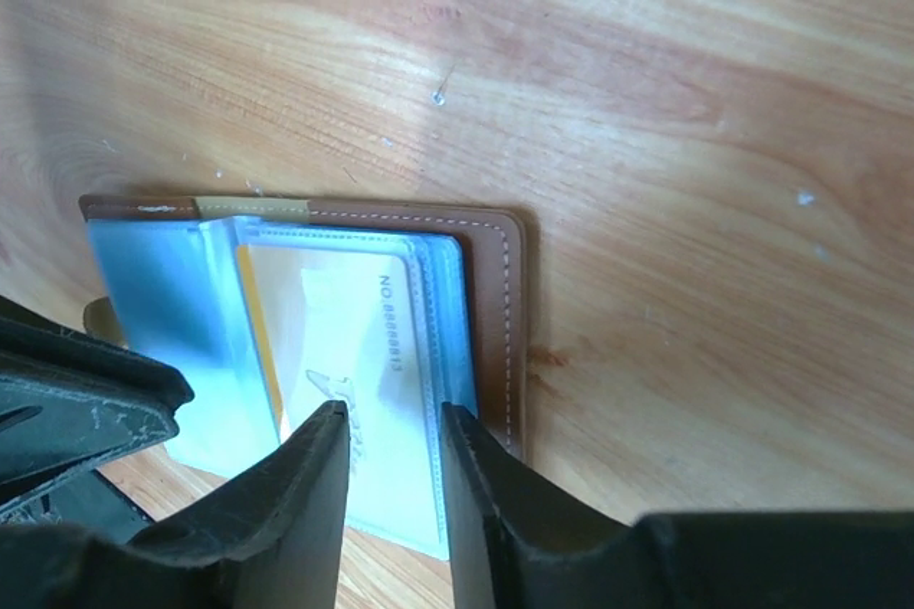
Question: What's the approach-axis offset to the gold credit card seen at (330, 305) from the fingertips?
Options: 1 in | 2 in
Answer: 1 in

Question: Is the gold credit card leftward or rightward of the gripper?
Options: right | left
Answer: left

